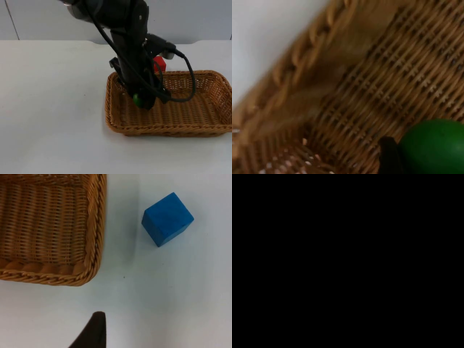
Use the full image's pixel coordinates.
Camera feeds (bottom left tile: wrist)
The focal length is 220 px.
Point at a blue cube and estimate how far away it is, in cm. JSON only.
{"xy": [167, 218], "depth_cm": 30.8}
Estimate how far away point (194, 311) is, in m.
0.335
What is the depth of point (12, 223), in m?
0.351
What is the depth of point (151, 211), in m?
0.310
